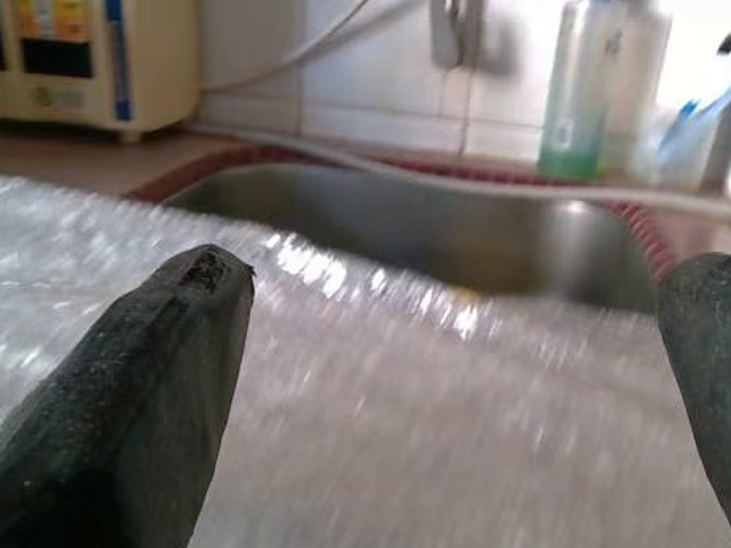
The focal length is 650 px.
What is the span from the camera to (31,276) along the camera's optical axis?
30.2 centimetres

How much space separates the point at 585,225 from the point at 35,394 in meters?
0.601

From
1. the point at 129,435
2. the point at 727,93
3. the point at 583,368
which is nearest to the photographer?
the point at 129,435

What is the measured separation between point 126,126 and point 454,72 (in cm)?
34.7

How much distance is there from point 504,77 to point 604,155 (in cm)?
14.1

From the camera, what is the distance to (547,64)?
0.670m

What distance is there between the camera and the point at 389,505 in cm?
20.2

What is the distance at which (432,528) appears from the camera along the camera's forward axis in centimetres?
19.5

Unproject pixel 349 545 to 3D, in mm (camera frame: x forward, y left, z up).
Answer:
(196, 5, -82)

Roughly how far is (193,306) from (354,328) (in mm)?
186

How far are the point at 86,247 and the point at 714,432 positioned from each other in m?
0.303

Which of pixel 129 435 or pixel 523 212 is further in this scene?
pixel 523 212

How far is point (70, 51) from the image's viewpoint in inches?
23.12

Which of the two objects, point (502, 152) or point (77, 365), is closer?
point (77, 365)

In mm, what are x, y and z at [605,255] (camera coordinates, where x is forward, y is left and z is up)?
(593, -227, 17)

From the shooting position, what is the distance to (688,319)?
93 mm

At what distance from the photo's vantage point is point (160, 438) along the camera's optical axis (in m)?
0.069

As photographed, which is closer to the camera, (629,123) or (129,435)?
(129,435)

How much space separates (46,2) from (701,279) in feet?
2.090

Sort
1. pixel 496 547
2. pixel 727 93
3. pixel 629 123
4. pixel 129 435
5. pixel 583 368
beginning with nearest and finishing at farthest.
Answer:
pixel 129 435
pixel 496 547
pixel 583 368
pixel 727 93
pixel 629 123

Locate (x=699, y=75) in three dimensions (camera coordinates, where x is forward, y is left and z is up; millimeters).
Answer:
(576, -314, 186)

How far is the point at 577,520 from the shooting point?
0.193 m

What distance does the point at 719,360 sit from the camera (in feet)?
0.272
